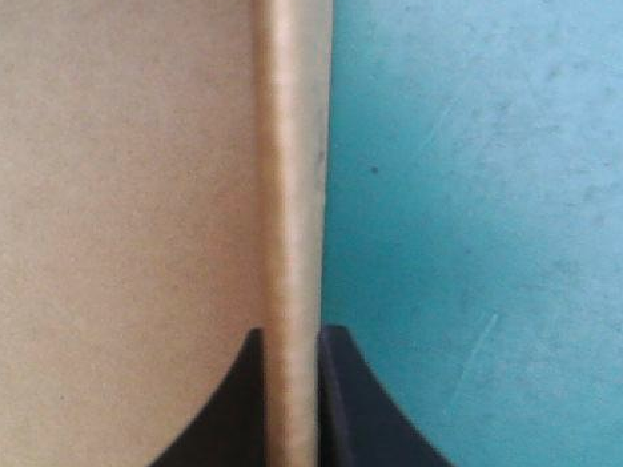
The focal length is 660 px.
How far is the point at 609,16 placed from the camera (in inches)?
5.95

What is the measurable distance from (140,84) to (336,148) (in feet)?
0.166

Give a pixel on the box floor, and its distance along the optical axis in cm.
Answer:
(55,209), 16.7 cm

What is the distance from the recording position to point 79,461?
182 millimetres

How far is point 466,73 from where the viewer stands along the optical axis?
6.19 inches

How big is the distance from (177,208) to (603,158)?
0.103 meters

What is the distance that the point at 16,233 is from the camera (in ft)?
0.556

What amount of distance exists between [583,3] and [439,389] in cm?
10.1

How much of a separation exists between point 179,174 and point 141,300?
35mm

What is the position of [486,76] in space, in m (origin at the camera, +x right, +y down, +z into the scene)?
(0.042, -0.037, 0.157)

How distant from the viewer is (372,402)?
9.4 centimetres

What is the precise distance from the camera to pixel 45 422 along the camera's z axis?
0.181 metres

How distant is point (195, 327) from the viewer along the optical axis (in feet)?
0.557

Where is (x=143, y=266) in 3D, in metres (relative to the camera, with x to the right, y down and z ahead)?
(-0.043, 0.009, 0.168)

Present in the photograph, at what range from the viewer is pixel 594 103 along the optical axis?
15.6 cm
